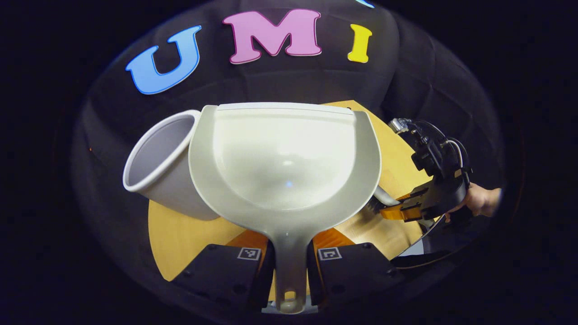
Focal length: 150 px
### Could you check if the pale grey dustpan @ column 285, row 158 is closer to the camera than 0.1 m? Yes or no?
no

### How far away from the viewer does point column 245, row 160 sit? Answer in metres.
0.156

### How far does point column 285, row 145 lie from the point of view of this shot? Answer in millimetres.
160

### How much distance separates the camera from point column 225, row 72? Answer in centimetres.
37.9

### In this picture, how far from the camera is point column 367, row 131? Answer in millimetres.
147

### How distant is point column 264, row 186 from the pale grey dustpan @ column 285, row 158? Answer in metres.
0.042

